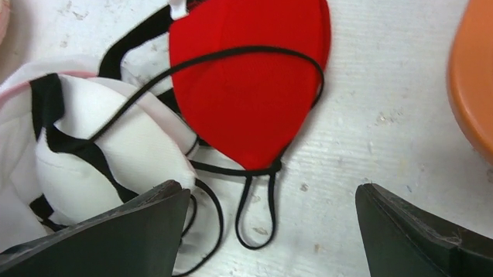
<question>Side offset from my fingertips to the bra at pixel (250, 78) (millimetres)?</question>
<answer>left: 15 mm</answer>
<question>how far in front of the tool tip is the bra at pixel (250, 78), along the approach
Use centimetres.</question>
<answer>approx. 10.6 cm</answer>
